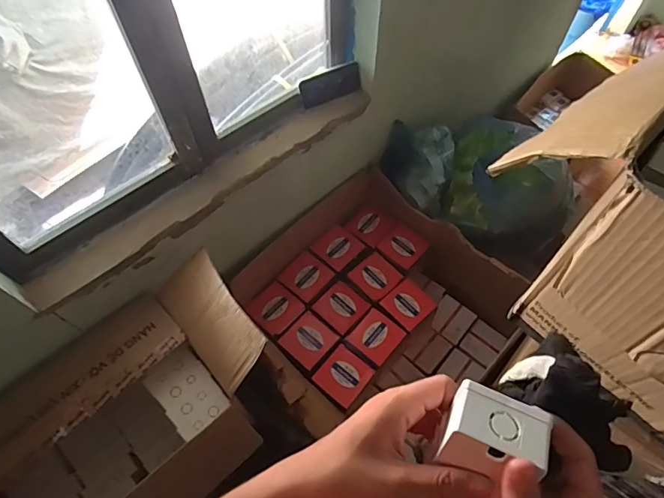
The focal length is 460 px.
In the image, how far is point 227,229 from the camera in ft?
3.416

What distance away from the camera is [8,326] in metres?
0.842

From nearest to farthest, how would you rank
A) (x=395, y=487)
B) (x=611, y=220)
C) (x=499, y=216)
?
(x=395, y=487)
(x=611, y=220)
(x=499, y=216)

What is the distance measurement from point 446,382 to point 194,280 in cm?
68.8

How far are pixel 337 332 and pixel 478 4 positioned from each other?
3.140ft

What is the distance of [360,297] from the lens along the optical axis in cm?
127.9

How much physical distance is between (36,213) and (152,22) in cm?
38.1

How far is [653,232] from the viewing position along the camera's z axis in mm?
320

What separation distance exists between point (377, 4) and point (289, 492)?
89.1cm

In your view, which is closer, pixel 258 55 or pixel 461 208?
pixel 258 55

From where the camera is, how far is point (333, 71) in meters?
1.077

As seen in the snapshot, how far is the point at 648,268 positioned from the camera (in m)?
0.338

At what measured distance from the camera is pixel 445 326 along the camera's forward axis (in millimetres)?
1391

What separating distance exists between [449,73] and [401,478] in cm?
128.2

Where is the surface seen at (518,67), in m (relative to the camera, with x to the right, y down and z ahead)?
(0.686, -0.667, 1.657)

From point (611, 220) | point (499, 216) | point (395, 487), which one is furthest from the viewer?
point (499, 216)

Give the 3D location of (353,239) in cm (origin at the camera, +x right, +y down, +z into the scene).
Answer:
(6.6, -2.8, 137.0)

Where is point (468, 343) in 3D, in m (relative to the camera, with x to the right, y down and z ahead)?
(0.407, 0.283, 1.355)

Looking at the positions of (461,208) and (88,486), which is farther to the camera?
(461,208)

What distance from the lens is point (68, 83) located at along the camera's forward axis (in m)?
2.307

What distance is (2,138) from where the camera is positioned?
205.0 centimetres

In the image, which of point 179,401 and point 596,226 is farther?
point 179,401

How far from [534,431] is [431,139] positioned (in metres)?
1.074
